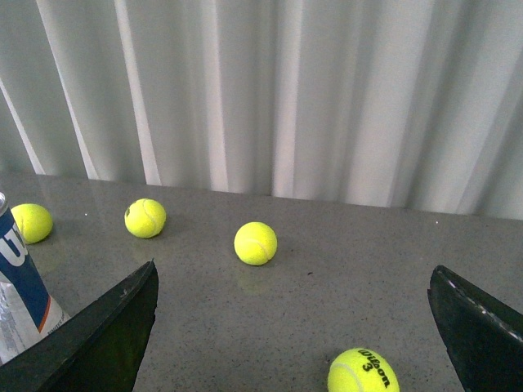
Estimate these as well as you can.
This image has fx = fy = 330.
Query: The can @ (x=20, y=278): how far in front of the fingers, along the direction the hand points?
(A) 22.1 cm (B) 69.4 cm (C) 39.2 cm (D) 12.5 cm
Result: (D) 12.5 cm
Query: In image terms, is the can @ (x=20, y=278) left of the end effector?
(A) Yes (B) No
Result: (A) Yes
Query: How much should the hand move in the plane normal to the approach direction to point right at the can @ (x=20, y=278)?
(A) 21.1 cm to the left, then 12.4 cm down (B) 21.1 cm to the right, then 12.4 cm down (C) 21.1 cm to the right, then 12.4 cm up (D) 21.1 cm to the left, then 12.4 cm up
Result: (A) 21.1 cm to the left, then 12.4 cm down
